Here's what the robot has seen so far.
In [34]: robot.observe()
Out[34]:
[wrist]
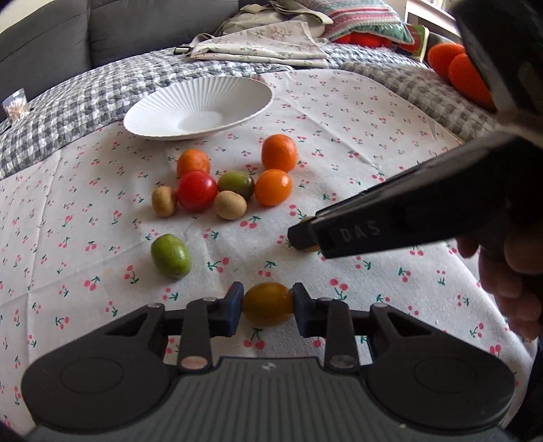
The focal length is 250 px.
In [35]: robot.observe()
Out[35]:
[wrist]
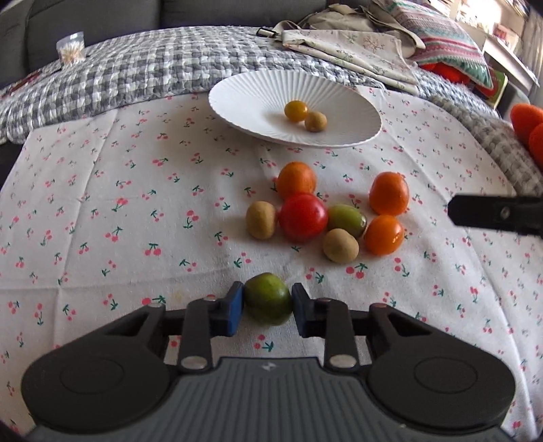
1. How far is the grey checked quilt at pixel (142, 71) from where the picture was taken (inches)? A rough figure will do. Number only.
12
